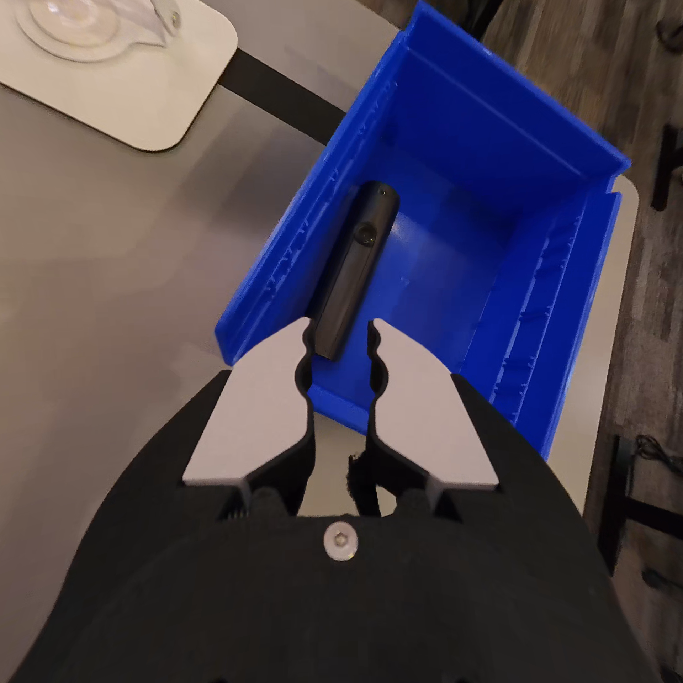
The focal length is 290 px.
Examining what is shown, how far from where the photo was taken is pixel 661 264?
1.503 meters

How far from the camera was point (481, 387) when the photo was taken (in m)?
0.254

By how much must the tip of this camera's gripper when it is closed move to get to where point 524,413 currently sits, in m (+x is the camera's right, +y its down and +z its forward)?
(0.132, 0.061, 0.063)

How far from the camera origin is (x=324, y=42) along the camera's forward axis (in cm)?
30.7

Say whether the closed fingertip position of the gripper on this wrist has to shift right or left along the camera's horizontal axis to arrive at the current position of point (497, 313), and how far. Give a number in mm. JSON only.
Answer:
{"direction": "right", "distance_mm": 155}

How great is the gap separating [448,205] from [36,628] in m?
0.485

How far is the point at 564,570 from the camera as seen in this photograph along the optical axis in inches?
1.96

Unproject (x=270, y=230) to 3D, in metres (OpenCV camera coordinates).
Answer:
(-0.066, -0.103, 0.266)

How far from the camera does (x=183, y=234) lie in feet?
0.814

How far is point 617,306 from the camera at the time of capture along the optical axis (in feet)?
1.156

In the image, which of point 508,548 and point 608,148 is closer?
point 508,548

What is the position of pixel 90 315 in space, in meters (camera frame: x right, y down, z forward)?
(-0.196, -0.020, 0.224)

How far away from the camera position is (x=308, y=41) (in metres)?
0.303

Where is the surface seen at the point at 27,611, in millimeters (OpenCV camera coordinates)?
(-210, 181, 192)

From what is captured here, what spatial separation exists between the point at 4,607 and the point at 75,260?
0.244m

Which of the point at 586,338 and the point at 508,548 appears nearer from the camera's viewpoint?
the point at 508,548

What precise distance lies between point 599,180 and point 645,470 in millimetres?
1712

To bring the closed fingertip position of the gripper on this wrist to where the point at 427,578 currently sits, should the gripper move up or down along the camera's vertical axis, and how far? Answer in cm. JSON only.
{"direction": "down", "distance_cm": 4.6}

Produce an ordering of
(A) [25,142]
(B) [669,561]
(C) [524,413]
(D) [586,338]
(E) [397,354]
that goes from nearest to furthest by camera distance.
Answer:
1. (E) [397,354]
2. (C) [524,413]
3. (A) [25,142]
4. (D) [586,338]
5. (B) [669,561]

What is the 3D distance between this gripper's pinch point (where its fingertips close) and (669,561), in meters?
2.076

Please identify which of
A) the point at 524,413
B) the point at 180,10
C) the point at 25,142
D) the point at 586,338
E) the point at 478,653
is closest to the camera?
the point at 478,653

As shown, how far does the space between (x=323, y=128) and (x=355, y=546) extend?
13.86 inches

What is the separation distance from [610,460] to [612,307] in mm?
1359

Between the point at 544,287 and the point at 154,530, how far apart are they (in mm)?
299

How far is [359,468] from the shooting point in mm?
253

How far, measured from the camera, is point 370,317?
278 mm

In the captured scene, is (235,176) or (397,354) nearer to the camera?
(397,354)
